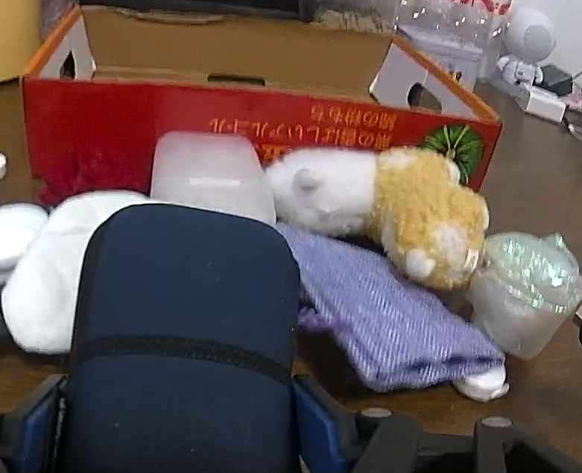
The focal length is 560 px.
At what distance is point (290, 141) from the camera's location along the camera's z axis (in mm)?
353

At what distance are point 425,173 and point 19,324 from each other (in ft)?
0.725

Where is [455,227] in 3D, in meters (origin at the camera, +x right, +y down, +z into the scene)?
(0.084, -0.005, 0.272)

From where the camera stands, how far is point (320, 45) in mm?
545

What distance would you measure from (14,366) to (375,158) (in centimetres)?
22.7

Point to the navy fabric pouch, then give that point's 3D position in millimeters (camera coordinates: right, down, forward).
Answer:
(183,352), at (-25, 28, 129)

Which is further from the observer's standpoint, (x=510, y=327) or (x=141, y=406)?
(x=510, y=327)

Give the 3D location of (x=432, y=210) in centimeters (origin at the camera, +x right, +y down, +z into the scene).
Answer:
(7.3, -1.3, 27.7)

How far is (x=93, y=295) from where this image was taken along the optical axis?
0.137 metres

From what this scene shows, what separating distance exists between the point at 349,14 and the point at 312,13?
0.044 meters

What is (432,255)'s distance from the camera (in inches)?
10.58

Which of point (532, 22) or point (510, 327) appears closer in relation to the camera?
point (510, 327)

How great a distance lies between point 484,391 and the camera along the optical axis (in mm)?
244

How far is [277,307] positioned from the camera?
0.151 m

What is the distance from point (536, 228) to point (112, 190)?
31.8 cm

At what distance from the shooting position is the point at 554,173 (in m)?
0.524

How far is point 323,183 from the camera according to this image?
0.309 meters

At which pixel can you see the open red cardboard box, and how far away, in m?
[254, 113], 0.337 m
